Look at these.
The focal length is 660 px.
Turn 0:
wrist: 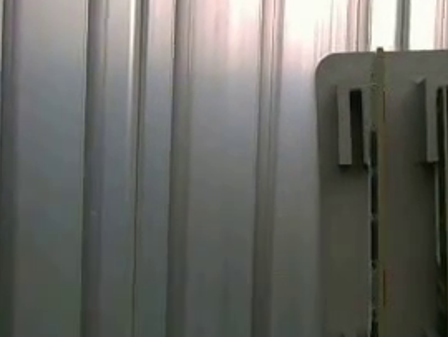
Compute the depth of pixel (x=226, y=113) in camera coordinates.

30.2 centimetres

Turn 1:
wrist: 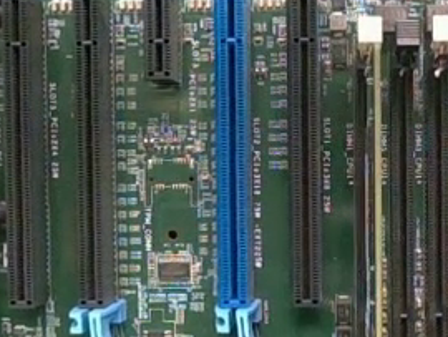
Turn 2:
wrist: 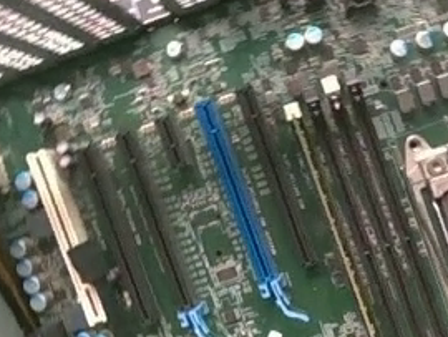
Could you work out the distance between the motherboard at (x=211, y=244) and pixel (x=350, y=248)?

6.8 centimetres

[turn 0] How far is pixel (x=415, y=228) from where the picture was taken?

27.9 centimetres

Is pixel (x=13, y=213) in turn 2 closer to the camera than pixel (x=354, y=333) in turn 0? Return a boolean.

False

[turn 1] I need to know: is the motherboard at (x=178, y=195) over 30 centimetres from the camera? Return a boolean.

False

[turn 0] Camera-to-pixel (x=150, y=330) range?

30.8 centimetres

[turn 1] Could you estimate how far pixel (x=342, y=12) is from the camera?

19.1 centimetres

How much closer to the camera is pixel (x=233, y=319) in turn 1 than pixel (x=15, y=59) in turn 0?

12.9 centimetres

